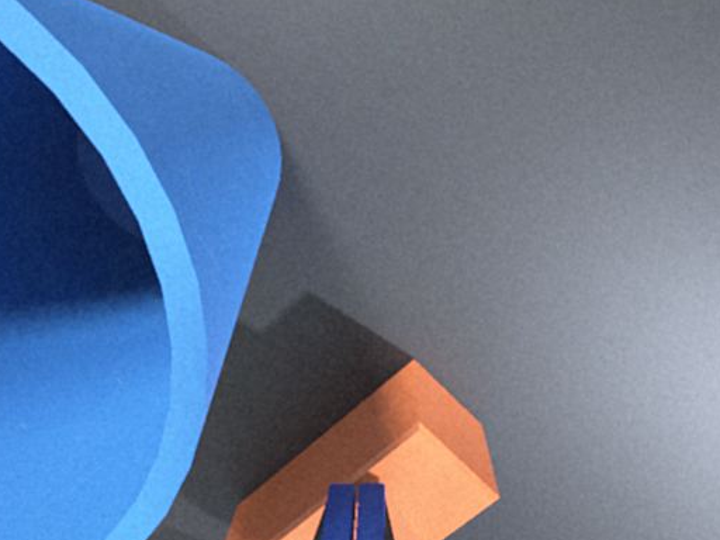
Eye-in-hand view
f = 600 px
Along the gripper's own up/down axis, how far is the cup at 78,272 from the gripper's pointing line in cm? Roughly is fine. Use signs: + is up.
+5

What advance is still needed to bring the fingertips level with the spot at 521,409 in cm? Roughly is fine.
3

i need the depth for the block at 366,449
Measure in cm. Roughly is fine.
14

So is the spot at 504,401 closer to the fingertips, or the spot at 675,59?
spot at 504,401

How far do I need to slide sideways to line up with the cup at 78,272 in cm? Roughly is fine. Count right as positive.
-6

Find the distance between the cup at 78,272 and the camera. Measure in cm. Roughly is fine.
12

Lateral offset, tool tip to the spot at 521,409 in cm? Roughly is fine. Count right as positive.
+4

